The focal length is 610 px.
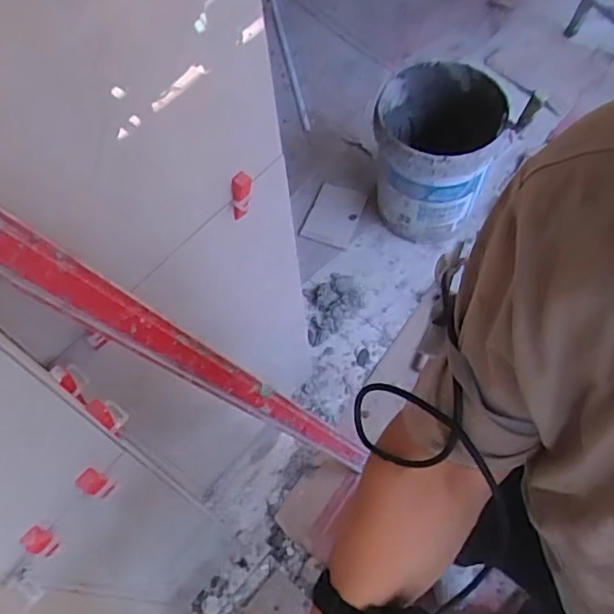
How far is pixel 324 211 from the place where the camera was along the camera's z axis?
1626mm

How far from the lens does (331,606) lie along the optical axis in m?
0.47

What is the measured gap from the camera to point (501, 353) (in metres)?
0.33

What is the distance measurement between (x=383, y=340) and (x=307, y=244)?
0.33 m

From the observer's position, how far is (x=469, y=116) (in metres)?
1.47

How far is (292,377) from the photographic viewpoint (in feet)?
4.70

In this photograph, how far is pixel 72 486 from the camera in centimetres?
59.3

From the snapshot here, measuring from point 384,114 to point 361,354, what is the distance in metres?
0.57

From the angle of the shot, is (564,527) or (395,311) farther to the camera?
(395,311)

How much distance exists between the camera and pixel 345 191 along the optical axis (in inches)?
65.28

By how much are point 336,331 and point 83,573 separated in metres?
0.88

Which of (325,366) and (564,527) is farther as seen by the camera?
(325,366)

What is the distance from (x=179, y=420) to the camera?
1218 millimetres

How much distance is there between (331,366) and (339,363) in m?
0.02

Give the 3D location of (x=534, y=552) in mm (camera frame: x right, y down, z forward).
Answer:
(309, 334, 833)

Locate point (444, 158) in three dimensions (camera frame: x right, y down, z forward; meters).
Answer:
(0.292, -0.317, 1.305)

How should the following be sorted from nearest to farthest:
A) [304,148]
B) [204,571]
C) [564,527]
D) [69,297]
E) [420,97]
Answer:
1. [564,527]
2. [69,297]
3. [204,571]
4. [420,97]
5. [304,148]

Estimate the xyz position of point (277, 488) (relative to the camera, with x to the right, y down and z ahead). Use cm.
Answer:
(-6.5, 39.7, 133.9)

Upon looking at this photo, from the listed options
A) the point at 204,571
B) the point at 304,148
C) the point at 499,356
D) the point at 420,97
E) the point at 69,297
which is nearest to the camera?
the point at 499,356

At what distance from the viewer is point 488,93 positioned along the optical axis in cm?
145.3

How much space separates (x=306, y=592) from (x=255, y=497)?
21.8 cm

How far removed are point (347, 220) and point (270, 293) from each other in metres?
0.32
